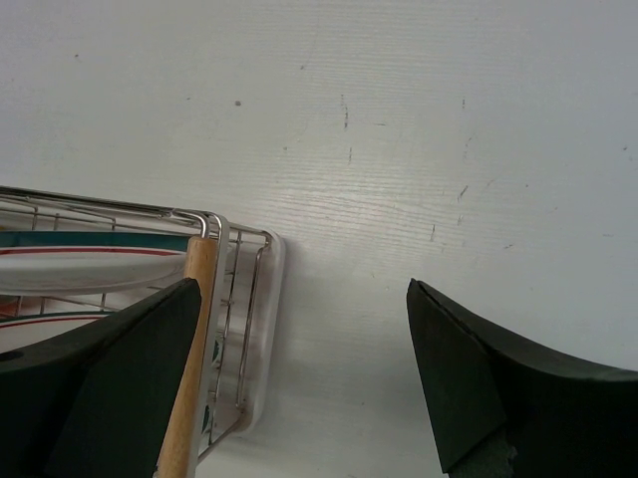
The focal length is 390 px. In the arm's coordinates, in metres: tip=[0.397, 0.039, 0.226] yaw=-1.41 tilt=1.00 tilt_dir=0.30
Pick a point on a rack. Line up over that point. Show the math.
Rack: at (251, 253)
Going straight down, the gripper lands at: (360, 287)
Offset right in the picture ≈ -0.101 m
Offset up in the picture ≈ 0.031 m
Picture right, in the arm's axes = (cos(yaw), sin(yaw)) = (cos(-1.41), sin(-1.41)) = (0.160, -0.987)
Picture up, in the arm's axes = (-sin(yaw), cos(yaw)) = (0.987, 0.160)
Move = offset right * picture right + offset up * picture up = -0.101 * (0.160, -0.987) + 0.031 * (0.987, 0.160) = (0.014, 0.105) m
Goal = tip + move = (0.397, 0.039) + (0.014, 0.105) = (0.411, 0.144) m
Length of the move = sqrt(0.014^2 + 0.105^2) = 0.106 m
Lined up to begin with (within 0.02 m)? 0.106 >= 0.02, so no
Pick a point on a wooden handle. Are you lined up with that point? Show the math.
Wooden handle: at (173, 463)
Going straight down, the gripper lands at: (360, 287)
Offset right in the picture ≈ -0.073 m
Offset up in the picture ≈ -0.085 m
Picture right, in the arm's axes = (cos(yaw), sin(yaw)) = (cos(-1.41), sin(-1.41)) = (0.160, -0.987)
Picture up, in the arm's axes = (-sin(yaw), cos(yaw)) = (0.987, 0.160)
Move = offset right * picture right + offset up * picture up = -0.073 * (0.160, -0.987) + (-0.085) * (0.987, 0.160) = (-0.096, 0.058) m
Goal = tip + move = (0.397, 0.039) + (-0.096, 0.058) = (0.301, 0.097) m
Length of the move = sqrt((-0.096)^2 + 0.058^2) = 0.112 m
Lined up (within 0.02 m)? 0.112 >= 0.02, so no
